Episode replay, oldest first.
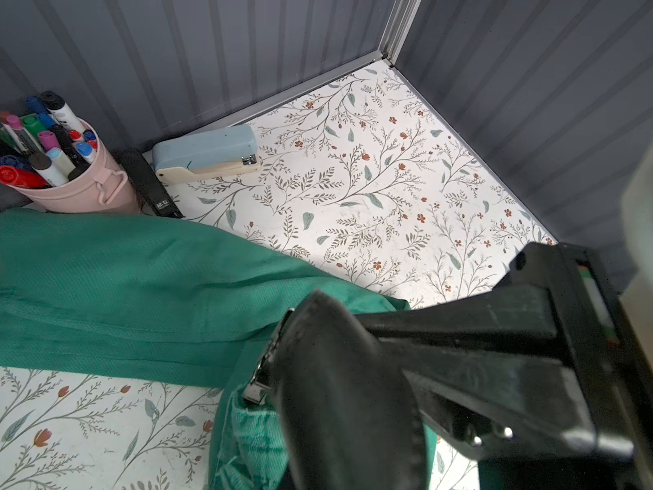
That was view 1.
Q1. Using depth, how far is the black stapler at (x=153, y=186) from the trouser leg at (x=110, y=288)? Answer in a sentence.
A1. Going straight from the black stapler at (x=153, y=186) to the trouser leg at (x=110, y=288) covers 5.2 in.

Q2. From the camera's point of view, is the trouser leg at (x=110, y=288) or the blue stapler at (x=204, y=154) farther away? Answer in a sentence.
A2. In terms of distance to the camera, between the blue stapler at (x=204, y=154) and the trouser leg at (x=110, y=288) the larger belongs to the blue stapler.

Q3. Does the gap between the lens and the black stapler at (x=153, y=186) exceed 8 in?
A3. yes

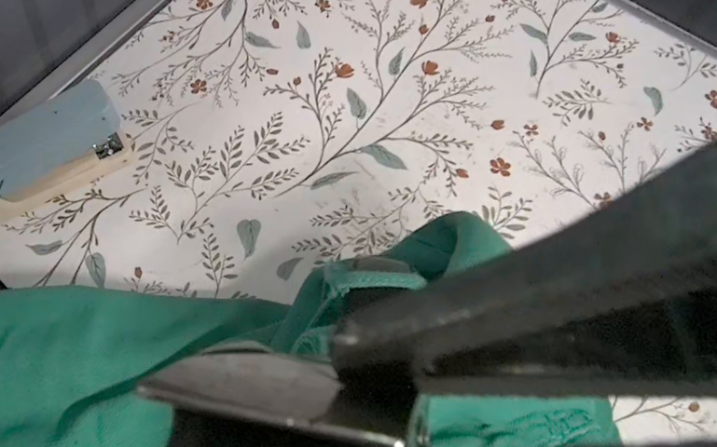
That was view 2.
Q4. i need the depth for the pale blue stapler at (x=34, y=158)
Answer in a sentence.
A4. By my estimate, the pale blue stapler at (x=34, y=158) is 16.5 in from the camera.

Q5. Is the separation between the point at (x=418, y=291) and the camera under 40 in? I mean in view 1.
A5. yes

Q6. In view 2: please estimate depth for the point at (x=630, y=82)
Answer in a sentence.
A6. The point at (x=630, y=82) lies at roughly 24.1 in from the camera.

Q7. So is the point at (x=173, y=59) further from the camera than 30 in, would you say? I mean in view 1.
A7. no

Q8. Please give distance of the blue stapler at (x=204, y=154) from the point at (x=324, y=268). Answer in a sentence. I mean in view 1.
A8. A string stretched from the blue stapler at (x=204, y=154) to the point at (x=324, y=268) would measure 9.2 in.

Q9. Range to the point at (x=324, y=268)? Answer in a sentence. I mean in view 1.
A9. The estimated depth of the point at (x=324, y=268) from the camera is 16.9 in.

